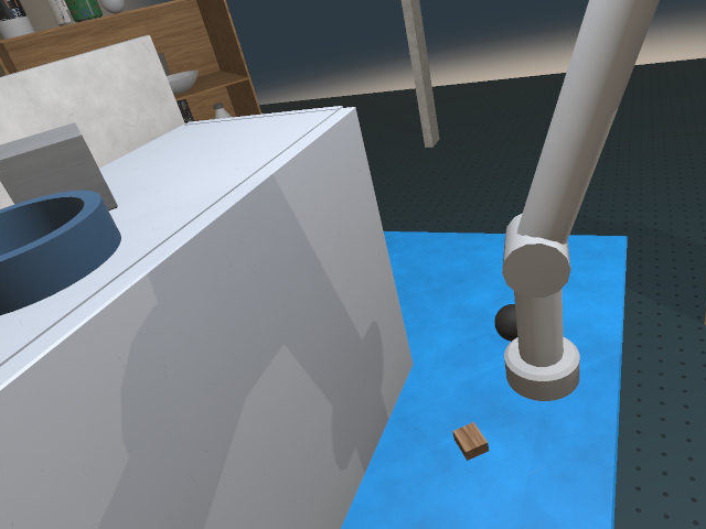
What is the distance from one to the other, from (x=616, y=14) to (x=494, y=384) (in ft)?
1.177

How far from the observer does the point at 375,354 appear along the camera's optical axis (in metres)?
0.494

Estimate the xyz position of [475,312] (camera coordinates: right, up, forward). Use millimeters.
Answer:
(156, -61, 647)

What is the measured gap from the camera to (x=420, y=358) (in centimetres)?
59.8

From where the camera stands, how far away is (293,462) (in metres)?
0.372

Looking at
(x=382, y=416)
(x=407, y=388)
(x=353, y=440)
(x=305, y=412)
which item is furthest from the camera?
(x=407, y=388)

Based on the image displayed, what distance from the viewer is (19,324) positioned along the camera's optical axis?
0.236 m

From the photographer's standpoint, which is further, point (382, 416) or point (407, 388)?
point (407, 388)

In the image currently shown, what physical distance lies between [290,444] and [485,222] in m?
2.211

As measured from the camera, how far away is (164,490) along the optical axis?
0.267 m

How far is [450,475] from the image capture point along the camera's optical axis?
459 mm

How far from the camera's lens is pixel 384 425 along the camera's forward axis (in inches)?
20.41

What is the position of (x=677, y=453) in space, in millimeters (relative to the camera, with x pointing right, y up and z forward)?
(802, -468, 1231)

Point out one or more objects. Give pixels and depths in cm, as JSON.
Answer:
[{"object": "cube", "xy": [49, 165], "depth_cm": 31.9}, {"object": "block", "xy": [470, 441], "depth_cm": 47.0}]

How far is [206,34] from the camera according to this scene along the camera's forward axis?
1.764 m

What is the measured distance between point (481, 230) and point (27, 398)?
2.305 metres

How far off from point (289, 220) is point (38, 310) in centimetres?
16.0

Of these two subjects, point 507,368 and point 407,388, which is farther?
point 407,388
